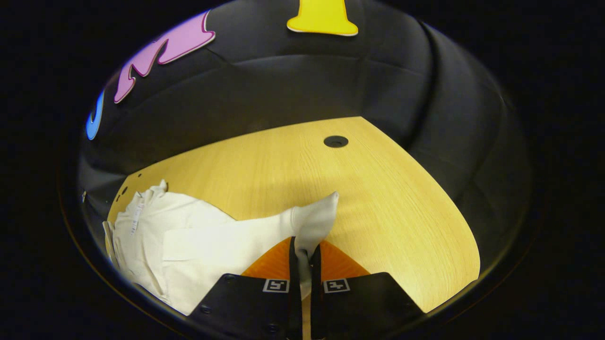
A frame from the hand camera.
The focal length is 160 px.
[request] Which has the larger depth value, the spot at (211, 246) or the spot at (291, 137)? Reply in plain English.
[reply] The spot at (291, 137) is the farther one.
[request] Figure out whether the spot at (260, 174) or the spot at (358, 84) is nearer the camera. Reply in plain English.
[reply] The nearer one is the spot at (260, 174).
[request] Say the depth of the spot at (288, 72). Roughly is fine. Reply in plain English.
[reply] 11 inches, roughly.
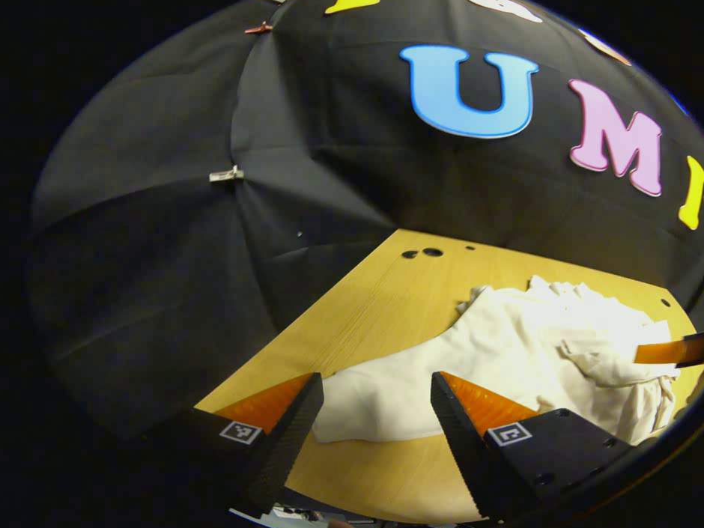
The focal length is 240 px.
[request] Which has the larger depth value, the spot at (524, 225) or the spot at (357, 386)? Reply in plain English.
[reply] The spot at (524, 225) is the farther one.
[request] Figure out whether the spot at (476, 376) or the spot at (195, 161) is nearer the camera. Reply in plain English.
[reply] The nearer one is the spot at (476, 376).
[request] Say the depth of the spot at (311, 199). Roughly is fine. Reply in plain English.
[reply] 26 inches, roughly.
